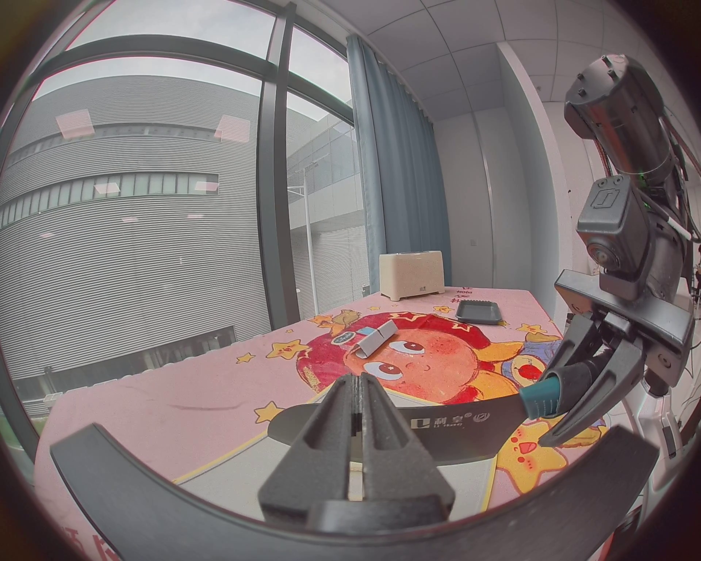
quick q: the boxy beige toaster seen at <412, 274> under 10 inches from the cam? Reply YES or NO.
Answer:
NO
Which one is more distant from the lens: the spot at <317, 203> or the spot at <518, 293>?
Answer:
The spot at <317, 203>
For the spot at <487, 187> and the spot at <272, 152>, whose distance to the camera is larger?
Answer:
The spot at <487, 187>
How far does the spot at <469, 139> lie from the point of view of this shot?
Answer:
78.6 inches
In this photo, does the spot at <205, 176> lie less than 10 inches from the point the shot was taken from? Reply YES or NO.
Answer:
NO
